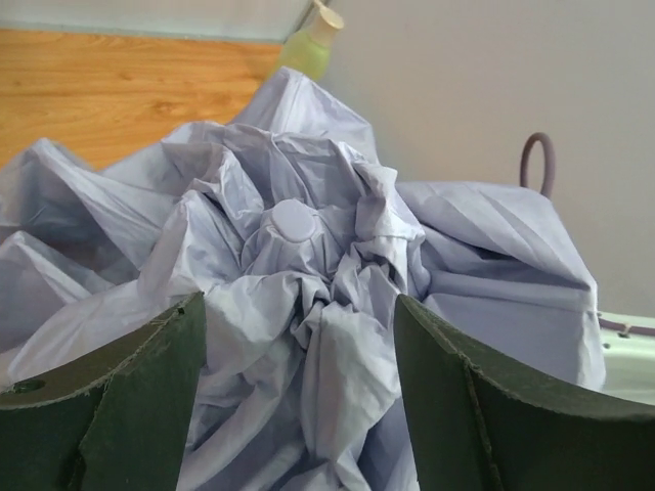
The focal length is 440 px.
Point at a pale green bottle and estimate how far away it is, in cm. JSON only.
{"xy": [306, 50], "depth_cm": 75.3}
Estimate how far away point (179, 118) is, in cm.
68.6
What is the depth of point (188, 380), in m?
0.12
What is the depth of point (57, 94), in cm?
59.1
